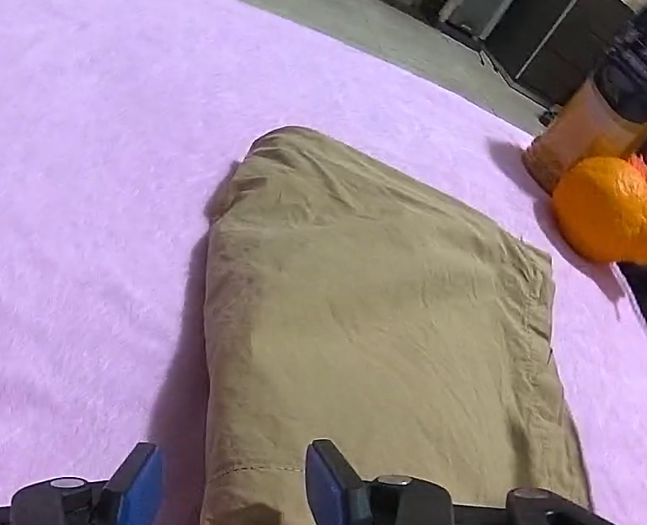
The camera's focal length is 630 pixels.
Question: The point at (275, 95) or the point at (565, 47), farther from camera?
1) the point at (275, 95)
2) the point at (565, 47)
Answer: 2)

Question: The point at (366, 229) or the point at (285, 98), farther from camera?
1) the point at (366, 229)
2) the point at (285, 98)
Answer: 2)

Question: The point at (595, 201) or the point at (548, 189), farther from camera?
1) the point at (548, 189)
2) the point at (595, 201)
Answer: 1)

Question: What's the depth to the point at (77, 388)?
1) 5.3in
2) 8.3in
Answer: 2)

